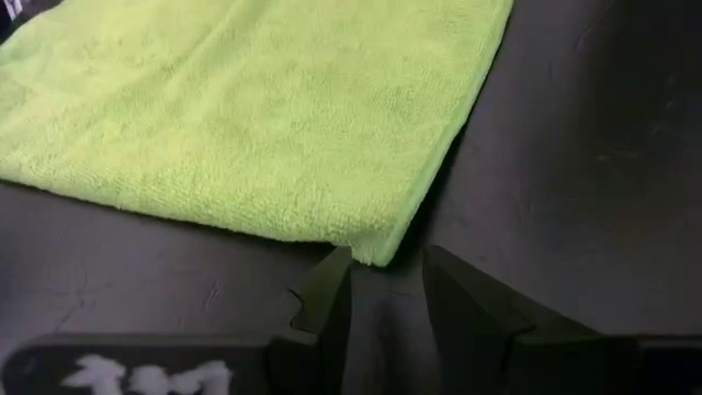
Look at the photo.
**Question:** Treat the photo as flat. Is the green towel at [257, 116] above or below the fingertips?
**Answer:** above

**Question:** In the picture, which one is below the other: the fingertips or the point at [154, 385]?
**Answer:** the point at [154, 385]

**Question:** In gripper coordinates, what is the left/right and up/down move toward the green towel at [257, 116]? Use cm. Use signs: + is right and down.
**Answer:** -6.1, -3.1

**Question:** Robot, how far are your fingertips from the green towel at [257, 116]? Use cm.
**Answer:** 11.6

